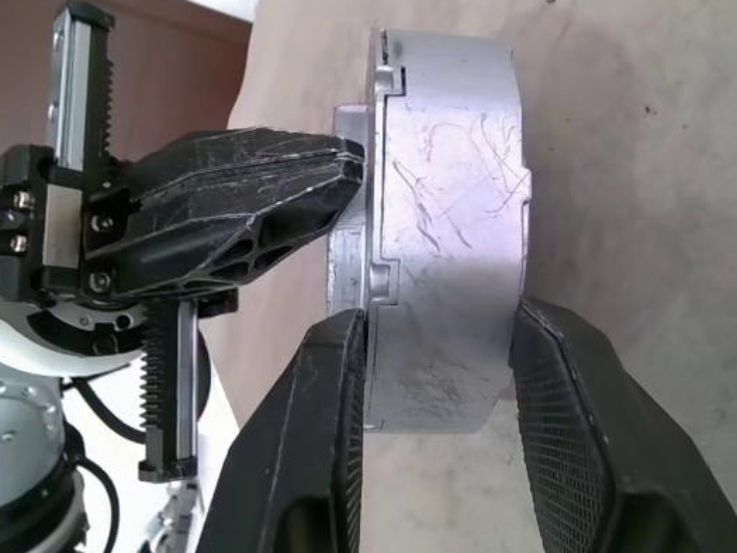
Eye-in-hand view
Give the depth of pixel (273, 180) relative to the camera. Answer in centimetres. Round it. 11 centimetres
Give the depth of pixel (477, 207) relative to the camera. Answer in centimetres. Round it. 9 centimetres
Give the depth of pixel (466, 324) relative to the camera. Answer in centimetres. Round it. 9 centimetres
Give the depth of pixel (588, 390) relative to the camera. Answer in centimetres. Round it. 7 centimetres
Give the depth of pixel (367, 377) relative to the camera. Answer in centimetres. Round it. 10 centimetres
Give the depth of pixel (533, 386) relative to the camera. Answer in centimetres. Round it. 8 centimetres
